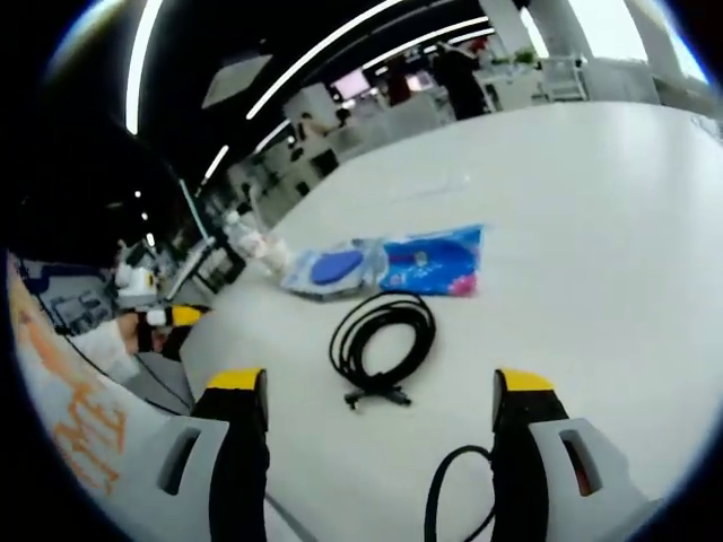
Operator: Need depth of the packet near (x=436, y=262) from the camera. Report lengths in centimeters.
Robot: 28.2 cm.
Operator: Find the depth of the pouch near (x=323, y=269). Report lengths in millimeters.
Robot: 399 mm.
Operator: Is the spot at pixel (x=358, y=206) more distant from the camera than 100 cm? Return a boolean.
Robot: False
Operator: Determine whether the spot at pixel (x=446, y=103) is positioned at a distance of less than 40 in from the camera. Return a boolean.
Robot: False
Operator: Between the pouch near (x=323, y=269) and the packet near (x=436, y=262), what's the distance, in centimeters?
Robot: 19.9 cm.
